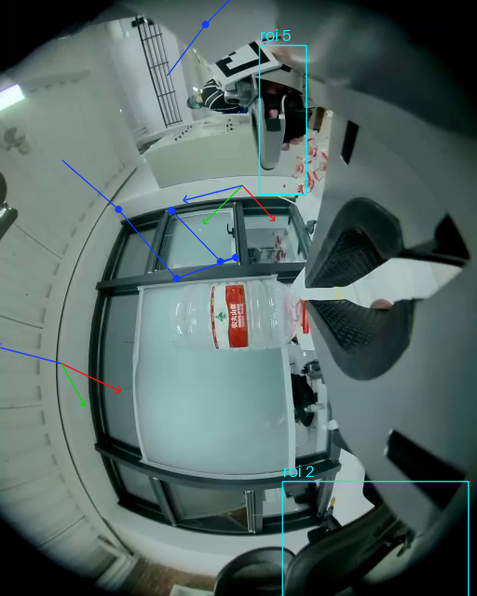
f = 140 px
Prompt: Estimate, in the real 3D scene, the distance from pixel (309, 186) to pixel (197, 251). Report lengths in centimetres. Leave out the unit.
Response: 108.2

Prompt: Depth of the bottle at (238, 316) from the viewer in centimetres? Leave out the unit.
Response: 37.6

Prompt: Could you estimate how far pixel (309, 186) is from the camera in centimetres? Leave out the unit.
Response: 84.3

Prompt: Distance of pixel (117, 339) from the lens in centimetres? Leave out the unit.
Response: 104.1

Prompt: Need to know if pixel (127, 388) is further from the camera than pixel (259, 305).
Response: Yes

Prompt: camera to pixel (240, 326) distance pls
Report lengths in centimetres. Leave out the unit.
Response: 37.7

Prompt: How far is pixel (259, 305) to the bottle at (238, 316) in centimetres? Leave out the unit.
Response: 6.8

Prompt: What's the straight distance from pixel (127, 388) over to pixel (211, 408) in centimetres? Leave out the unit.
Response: 77.3

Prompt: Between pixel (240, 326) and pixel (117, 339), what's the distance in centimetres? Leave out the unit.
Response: 133.5

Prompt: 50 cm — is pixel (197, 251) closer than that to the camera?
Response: No

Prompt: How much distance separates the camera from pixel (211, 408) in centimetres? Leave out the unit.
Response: 81.2

